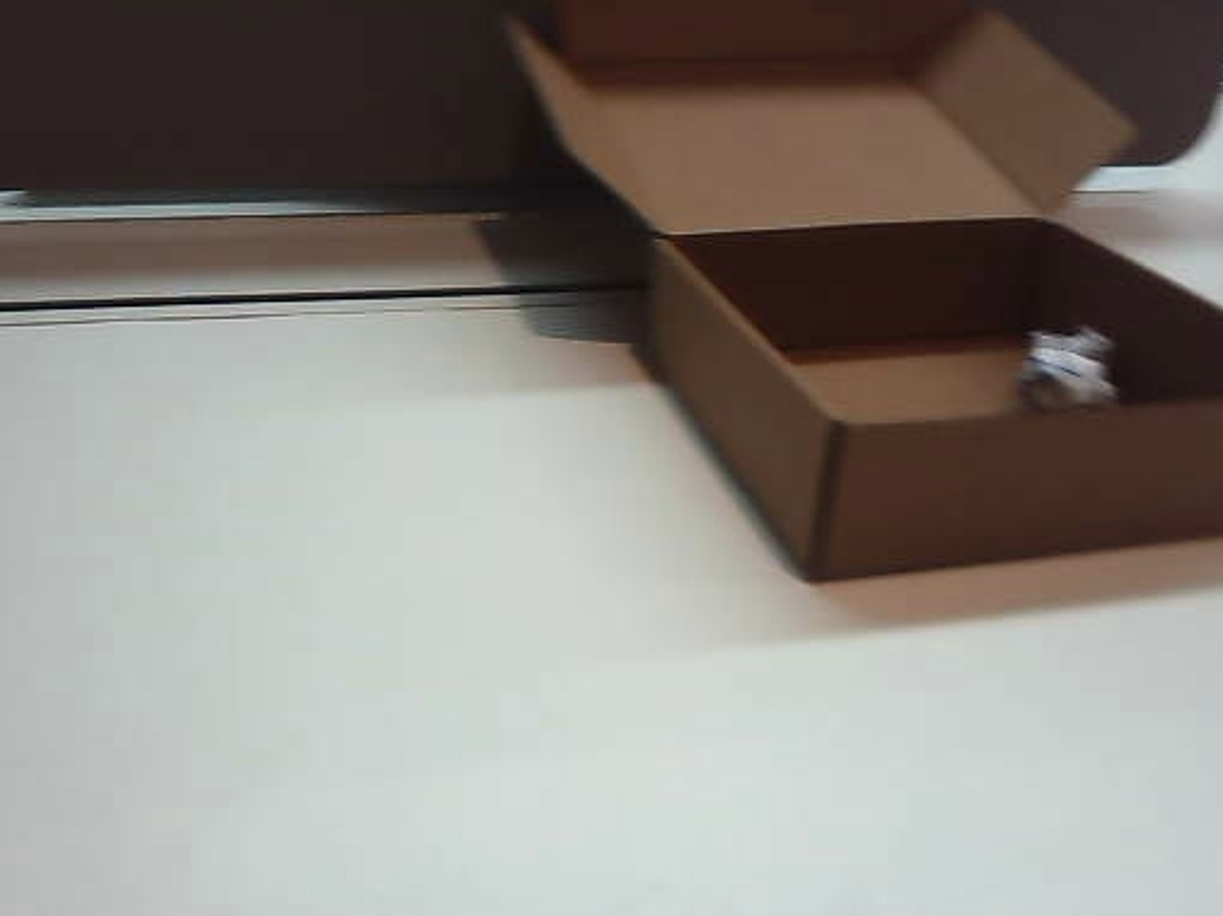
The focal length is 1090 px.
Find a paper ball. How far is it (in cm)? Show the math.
Pixel: (1069, 366)
Endpoints: (1024, 369), (1109, 365)
Size in pixels = √((1109 - 1024)² + (369 - 365)²) = 85 px
Real size ≈ 3.6 cm
Distance = focal length · real size / size in pixels = 1090 · 3.6 / 85 = 46.2 cm
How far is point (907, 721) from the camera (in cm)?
33.0
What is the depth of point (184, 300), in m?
0.578
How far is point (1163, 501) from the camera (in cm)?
40.0
